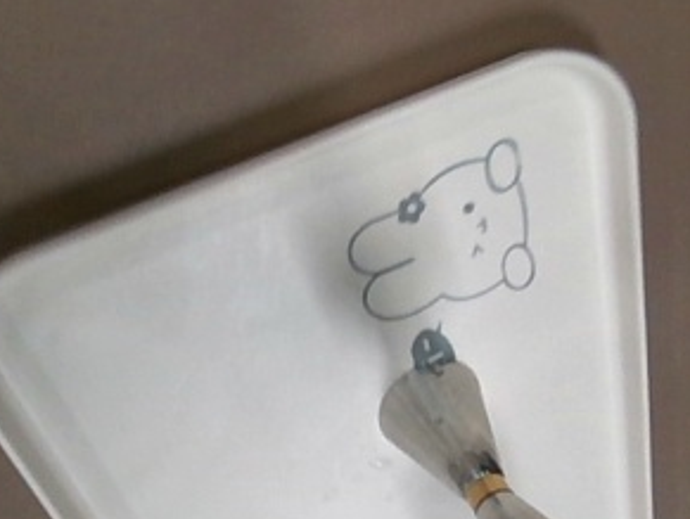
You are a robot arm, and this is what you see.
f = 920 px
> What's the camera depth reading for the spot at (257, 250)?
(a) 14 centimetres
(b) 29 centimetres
b
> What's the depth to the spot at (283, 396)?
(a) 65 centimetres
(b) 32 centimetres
b
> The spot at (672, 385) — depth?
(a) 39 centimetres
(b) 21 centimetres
a
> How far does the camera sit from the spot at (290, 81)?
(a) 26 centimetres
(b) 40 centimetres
a
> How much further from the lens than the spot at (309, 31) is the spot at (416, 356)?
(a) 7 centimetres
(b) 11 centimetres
a
